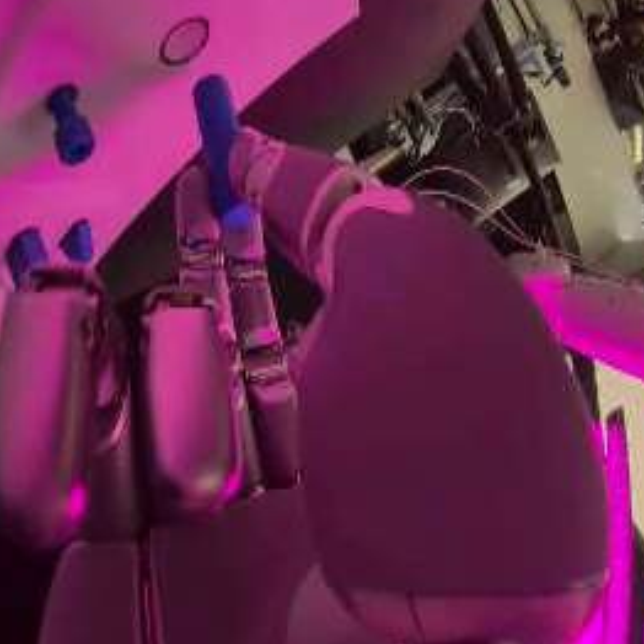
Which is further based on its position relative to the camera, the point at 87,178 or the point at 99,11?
the point at 87,178

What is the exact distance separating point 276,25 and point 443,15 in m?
0.229

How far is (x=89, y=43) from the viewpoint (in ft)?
0.244

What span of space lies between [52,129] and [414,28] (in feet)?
0.990

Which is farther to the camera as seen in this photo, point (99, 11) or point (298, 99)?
point (298, 99)

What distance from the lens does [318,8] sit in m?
0.151

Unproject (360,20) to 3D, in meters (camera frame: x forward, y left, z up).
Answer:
(0.191, -0.027, 0.167)

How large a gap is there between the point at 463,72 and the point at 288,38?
0.510m

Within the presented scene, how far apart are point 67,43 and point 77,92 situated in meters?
0.021

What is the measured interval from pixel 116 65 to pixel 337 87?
0.792ft

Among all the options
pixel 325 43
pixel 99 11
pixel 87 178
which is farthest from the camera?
pixel 325 43

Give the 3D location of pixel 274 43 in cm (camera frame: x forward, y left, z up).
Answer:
(15.6, 2.7, 12.4)

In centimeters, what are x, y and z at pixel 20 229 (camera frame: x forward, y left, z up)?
(12.1, 15.0, 3.4)

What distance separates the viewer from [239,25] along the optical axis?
0.124 meters

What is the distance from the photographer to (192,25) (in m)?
0.103

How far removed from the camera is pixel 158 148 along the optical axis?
0.556 feet

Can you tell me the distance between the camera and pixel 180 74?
0.125 metres

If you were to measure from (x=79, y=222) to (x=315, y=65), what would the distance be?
0.184 meters

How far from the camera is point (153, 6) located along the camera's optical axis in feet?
0.270

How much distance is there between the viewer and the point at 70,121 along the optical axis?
0.082m

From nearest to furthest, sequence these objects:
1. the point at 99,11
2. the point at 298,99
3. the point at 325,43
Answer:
the point at 99,11 < the point at 325,43 < the point at 298,99

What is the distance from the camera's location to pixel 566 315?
15.66 inches
